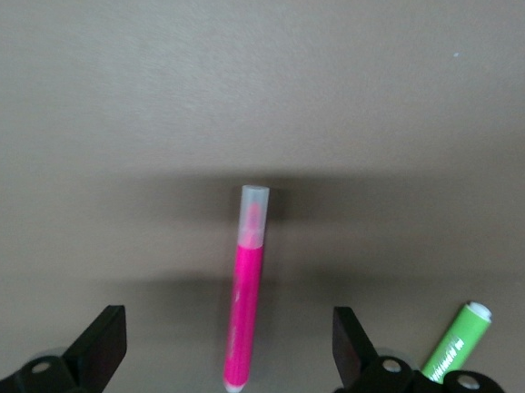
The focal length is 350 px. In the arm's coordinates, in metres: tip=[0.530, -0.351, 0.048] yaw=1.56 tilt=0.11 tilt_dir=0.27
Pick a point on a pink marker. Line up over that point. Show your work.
Pink marker: at (248, 299)
Spot straight below the gripper: (233, 270)
Gap right in the image ≈ 0.008 m
Gap up in the image ≈ -0.017 m
Image right, in the arm's axes = (cos(yaw), sin(yaw)) = (cos(1.56), sin(1.56)) = (0.011, 1.000)
Image up, in the arm's axes = (-sin(yaw), cos(yaw)) = (-1.000, 0.011)
Move = gap right × image right + gap up × image up = 0.008 × (0.011, 1.000) + (-0.017) × (-1.000, 0.011) = (0.017, 0.008) m
Goal = tip + move = (0.530, -0.351) + (0.017, 0.008) = (0.547, -0.343) m
Distance to move = √(0.017² + 0.008²) = 0.019 m
Lined up before the move (within 0.02 m)? 0.019 < 0.02, so yes
